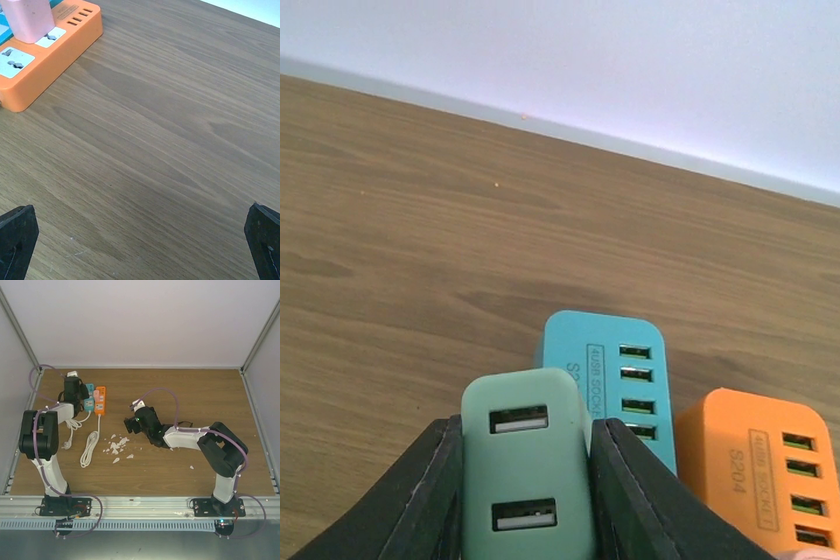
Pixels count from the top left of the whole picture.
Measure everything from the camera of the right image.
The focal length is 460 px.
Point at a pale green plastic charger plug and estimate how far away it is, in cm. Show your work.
Pixel: (526, 471)
Edges: (463, 463), (587, 463)
Size in the image = 587 - 463 = 124 px
Actual size ≈ 2.4 cm
Distance from the camera = focal length × actual size / size in the image = 460 × 2.4 / 124 = 8.9 cm
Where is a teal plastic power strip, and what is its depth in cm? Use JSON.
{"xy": [575, 341], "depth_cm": 17.8}
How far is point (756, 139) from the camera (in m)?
0.293
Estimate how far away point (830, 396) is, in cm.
21.4
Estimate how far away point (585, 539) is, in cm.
8.2
